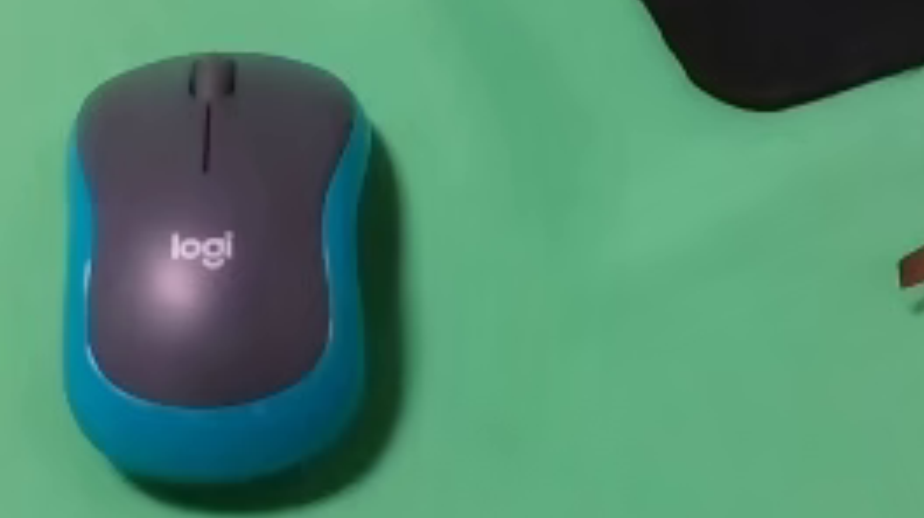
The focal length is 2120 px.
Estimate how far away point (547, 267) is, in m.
0.420
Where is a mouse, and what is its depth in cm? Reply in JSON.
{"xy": [215, 306], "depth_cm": 37.4}
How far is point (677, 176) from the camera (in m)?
0.432
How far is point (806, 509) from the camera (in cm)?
39.2
